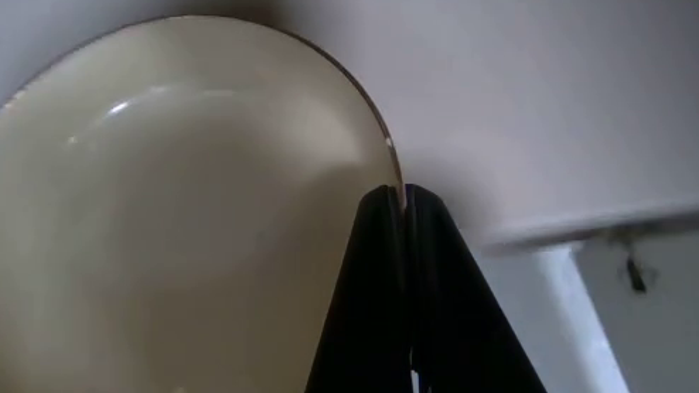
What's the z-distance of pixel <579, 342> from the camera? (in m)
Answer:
About 0.490 m.
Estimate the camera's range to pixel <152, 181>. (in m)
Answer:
I'd estimate 0.175 m.
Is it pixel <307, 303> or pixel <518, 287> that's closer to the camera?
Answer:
It looks like pixel <307, 303> is nearer.
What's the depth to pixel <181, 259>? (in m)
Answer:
0.172 m from the camera.
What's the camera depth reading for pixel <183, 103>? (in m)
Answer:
The depth is 0.173 m.
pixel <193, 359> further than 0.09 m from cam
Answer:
Yes
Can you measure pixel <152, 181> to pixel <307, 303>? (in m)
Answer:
Straight line: 0.074 m.
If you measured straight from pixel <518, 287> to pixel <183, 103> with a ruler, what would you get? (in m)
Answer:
0.439 m or so.
